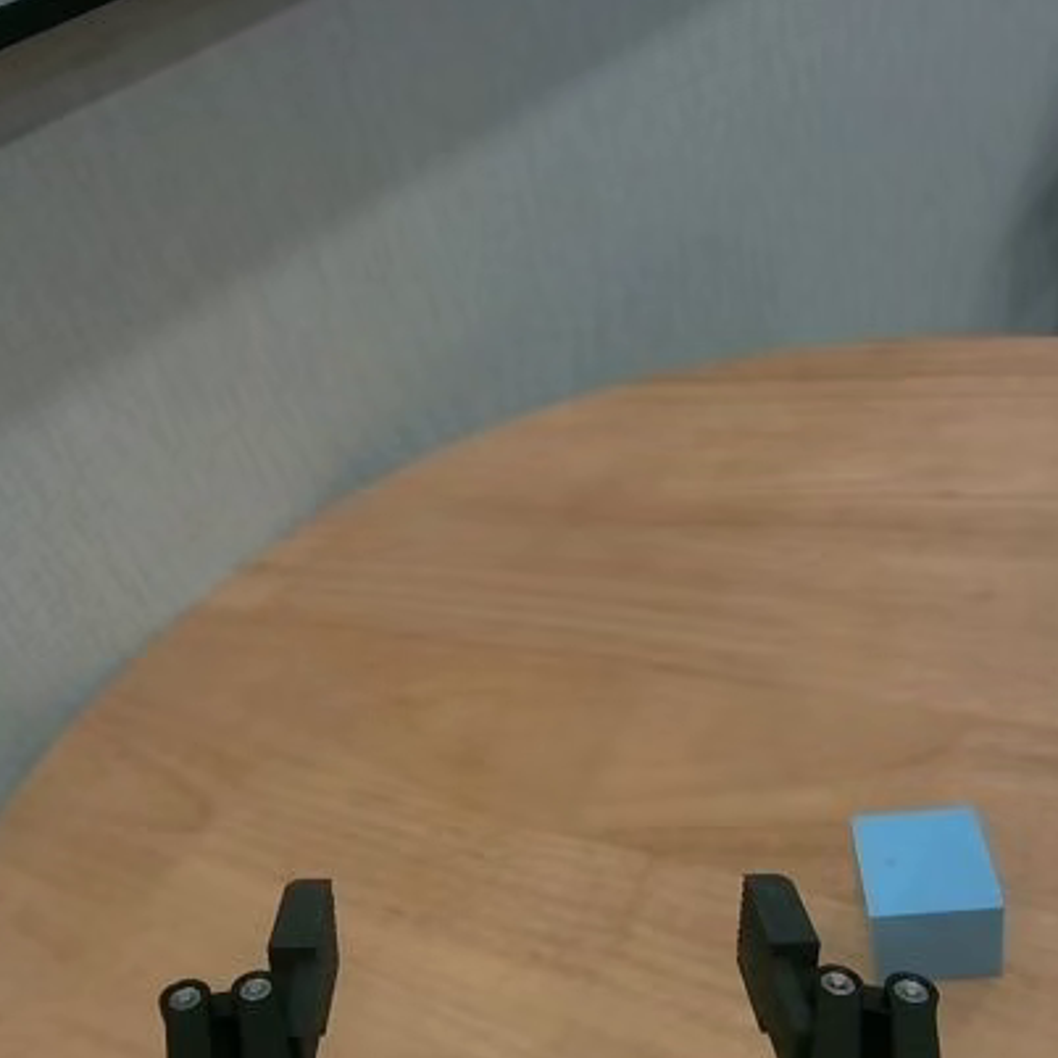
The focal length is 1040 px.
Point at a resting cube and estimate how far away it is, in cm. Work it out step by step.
Position in the image: (925, 867)
Edge pixels: (864, 900), (998, 888)
Span in the image = sqrt((998 - 864)^2 + (900 - 888)^2) = 135 px
Real span ≈ 3.0 cm
Depth = focal length * real span / span in the image = 1040 * 3.0 / 135 = 23.1 cm
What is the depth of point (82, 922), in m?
0.365
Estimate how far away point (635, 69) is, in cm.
61.1
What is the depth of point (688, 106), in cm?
65.1
